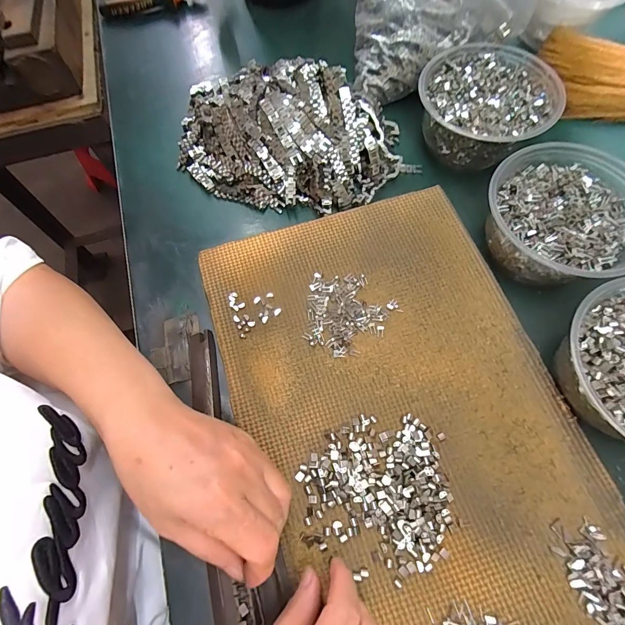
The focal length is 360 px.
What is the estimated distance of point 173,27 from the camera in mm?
494

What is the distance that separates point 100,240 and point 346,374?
109.4cm

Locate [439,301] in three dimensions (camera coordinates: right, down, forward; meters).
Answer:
(0.116, -0.009, 0.341)

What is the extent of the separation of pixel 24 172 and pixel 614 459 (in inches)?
65.81

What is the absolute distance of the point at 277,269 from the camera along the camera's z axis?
348 mm

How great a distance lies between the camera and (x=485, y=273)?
0.353m

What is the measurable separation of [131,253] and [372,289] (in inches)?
9.63

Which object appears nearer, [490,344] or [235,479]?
[235,479]

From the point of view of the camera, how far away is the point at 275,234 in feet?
1.199

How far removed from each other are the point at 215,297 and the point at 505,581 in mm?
315

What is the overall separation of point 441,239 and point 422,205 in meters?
0.044

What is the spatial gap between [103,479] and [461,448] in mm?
271

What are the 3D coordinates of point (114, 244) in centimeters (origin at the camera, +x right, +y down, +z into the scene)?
(-66.1, -22.7, 113.6)

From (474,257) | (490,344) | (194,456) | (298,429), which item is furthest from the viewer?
(474,257)

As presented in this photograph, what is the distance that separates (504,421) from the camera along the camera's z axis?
0.305 m

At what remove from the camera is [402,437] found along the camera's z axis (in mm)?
287

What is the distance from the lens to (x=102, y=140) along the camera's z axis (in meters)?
0.482

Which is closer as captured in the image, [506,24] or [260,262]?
[260,262]

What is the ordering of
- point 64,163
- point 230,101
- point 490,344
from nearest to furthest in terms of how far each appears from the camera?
1. point 490,344
2. point 230,101
3. point 64,163

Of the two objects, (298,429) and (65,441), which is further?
(298,429)

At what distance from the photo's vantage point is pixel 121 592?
0.794 feet

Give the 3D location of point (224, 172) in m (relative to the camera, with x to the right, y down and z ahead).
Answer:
(-0.098, -0.154, 0.388)

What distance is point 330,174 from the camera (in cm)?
38.3
